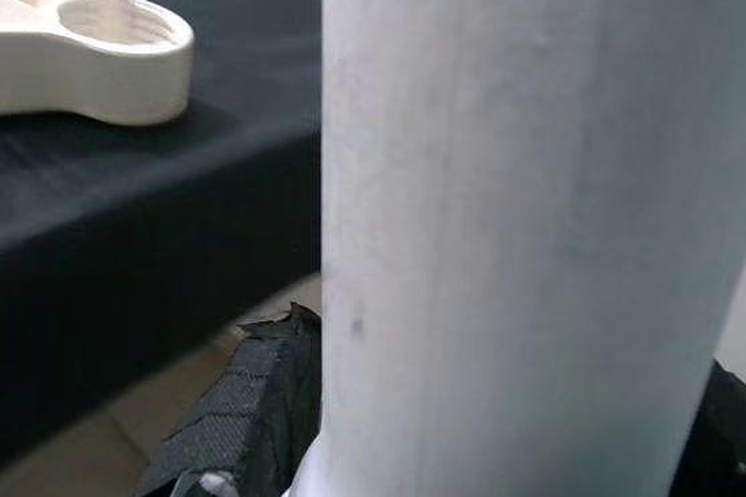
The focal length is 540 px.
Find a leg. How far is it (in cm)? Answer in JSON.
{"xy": [543, 247], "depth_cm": 4.8}
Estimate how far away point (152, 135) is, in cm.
25.7
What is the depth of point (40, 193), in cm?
22.0
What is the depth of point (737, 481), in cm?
6.1
